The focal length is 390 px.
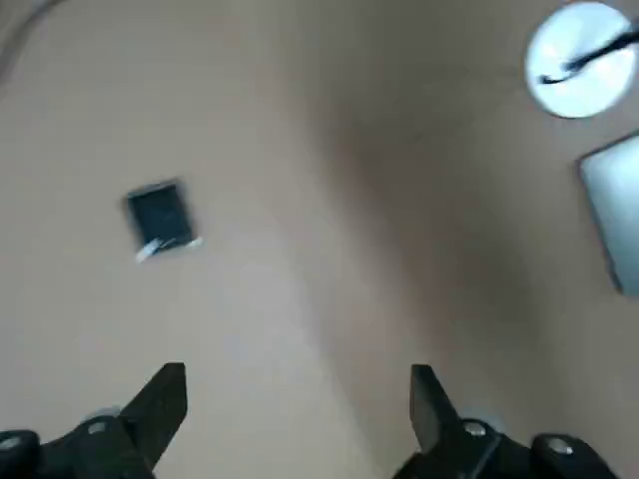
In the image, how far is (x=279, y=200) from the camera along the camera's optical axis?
508 millimetres

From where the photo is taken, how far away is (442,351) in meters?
0.555

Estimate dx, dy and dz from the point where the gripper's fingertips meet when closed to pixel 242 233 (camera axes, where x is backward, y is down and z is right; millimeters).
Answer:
(-355, -67, -96)

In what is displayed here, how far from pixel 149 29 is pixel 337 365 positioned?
498 mm

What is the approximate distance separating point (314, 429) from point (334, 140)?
16.18 inches

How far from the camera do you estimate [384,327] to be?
0.544 m

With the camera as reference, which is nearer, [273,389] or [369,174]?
[369,174]

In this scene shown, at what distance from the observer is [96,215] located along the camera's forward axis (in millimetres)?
496

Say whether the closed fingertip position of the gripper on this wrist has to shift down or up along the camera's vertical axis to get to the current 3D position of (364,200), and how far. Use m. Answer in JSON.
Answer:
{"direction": "up", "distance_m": 0.110}

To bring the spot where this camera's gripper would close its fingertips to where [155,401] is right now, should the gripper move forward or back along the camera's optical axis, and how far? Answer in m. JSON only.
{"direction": "back", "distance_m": 0.041}

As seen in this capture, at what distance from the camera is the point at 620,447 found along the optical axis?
59.7cm

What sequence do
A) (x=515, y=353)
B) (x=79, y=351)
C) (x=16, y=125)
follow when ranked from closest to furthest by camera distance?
1. (x=16, y=125)
2. (x=79, y=351)
3. (x=515, y=353)

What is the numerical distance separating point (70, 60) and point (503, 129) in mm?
552

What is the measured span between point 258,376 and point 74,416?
0.263 meters

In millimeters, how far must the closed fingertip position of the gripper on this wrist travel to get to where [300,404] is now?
438

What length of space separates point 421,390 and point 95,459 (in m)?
0.089

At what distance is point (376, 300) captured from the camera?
537 millimetres

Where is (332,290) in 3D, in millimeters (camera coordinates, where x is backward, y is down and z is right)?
(-531, 63, 16)

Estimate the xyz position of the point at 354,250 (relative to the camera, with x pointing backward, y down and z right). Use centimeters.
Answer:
(-52.4, 0.8, 4.5)

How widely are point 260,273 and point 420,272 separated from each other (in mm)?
220

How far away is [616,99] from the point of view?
0.511 meters

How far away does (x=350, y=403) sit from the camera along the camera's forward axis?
56.0 cm

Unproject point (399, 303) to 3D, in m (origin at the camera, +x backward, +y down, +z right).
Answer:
(-0.540, 0.082, 0.109)

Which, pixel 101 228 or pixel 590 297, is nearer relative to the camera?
pixel 101 228

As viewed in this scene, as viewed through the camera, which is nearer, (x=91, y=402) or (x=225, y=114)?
(x=225, y=114)

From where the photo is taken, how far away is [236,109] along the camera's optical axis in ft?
1.595

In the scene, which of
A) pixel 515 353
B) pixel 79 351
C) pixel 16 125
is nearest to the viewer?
pixel 16 125
